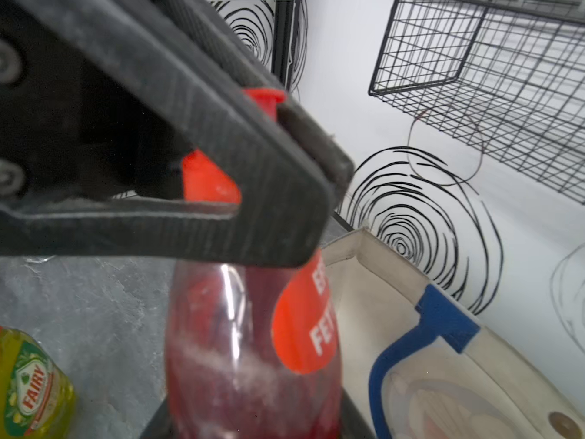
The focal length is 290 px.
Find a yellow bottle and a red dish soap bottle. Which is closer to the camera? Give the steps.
Yellow bottle: pixel (4, 392), depth: about 25.5 cm
Red dish soap bottle: pixel (253, 361), depth: about 6.0 cm
Compare the depths: 6.0 < 25.5
Answer: red dish soap bottle
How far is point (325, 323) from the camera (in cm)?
6.6
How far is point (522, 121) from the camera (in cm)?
34.3
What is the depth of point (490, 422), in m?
0.20
